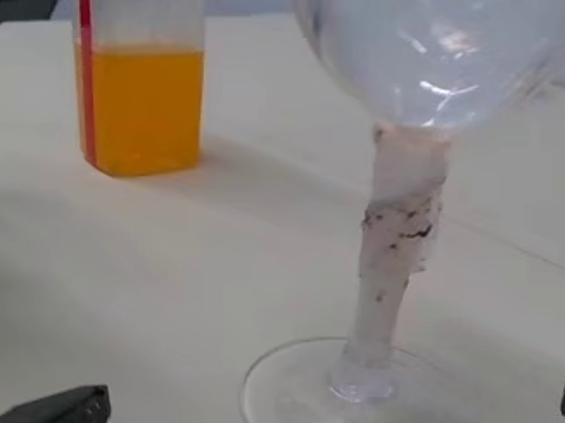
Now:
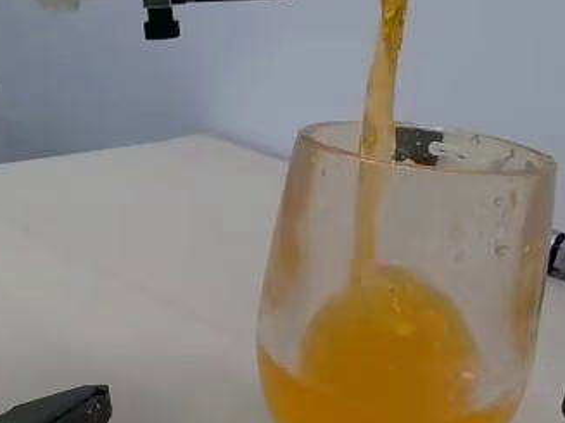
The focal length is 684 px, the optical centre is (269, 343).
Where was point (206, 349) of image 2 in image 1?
[266, 157]
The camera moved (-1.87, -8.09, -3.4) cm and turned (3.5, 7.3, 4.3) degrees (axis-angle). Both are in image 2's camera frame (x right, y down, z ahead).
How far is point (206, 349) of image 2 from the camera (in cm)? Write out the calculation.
In image 1: (266, 157)
Lens distortion: small
Corrected for the turn = (266, 157) rotated by (-3.5, -7.3, -4.3) degrees = (167, 204)
Shift in y = 204 − 349 = -145 px
Pixels from centre = 204 − 343 = -139 px
Depth = (focal length × move down − pixels from centre × move ahead) / shift = (684 × (-8.09) − (-139) × (-3.4)) / (-145) = (-5533.56 − 472.6) / (-145) = -6006.16 / (-145) = 41.4 cm
